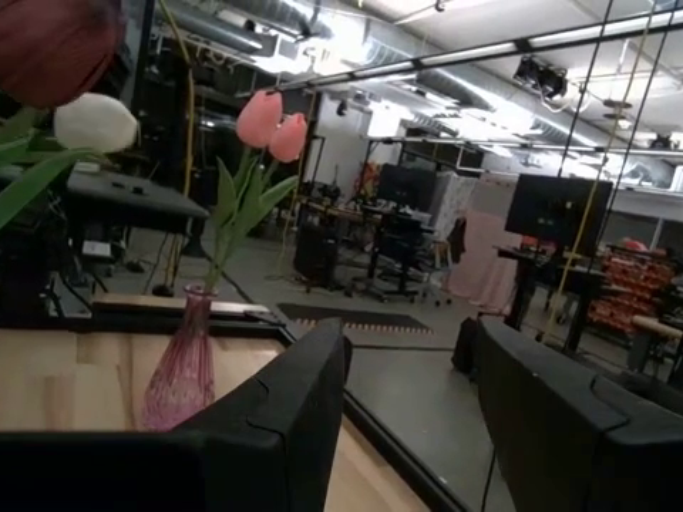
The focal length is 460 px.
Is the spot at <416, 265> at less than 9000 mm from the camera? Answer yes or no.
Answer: Yes
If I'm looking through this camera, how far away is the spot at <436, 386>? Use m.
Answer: 2.864 m
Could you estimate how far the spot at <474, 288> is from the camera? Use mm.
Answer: 4880 mm
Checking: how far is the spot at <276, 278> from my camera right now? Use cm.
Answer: 458.1 cm
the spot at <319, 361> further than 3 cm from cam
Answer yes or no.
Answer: Yes
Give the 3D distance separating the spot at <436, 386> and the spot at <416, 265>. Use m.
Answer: 2.240 m
